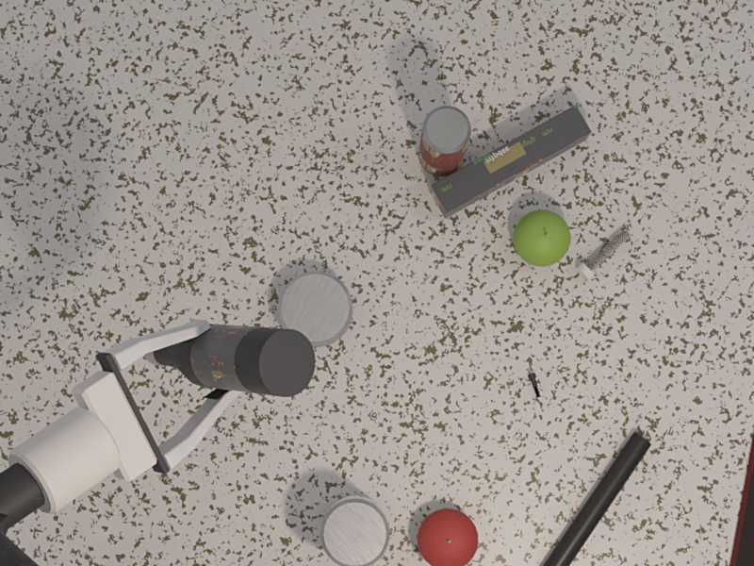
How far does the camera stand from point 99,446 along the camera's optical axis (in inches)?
47.28

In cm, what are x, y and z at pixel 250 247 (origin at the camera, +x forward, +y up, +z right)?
(162.5, 4.1, -14.8)

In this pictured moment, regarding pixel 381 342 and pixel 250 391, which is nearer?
pixel 250 391

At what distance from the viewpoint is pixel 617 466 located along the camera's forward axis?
61.90 inches

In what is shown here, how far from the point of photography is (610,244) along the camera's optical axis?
1.612m

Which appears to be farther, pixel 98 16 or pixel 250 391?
pixel 98 16

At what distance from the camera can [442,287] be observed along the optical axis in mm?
1620

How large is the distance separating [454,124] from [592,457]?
0.415m

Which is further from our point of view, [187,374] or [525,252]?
[525,252]

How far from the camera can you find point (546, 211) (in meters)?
1.584

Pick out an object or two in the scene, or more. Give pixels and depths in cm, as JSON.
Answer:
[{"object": "box", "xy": [510, 161], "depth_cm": 159.4}]

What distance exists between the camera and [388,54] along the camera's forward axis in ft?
5.426

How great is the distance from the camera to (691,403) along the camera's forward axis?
5.265 feet

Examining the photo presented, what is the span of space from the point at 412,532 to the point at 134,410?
45.8 cm

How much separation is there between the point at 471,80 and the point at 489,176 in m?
0.133

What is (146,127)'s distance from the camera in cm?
164.2

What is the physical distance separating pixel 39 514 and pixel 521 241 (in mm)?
630

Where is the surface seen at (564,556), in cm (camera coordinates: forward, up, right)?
(155.8, -30.5, 20.9)
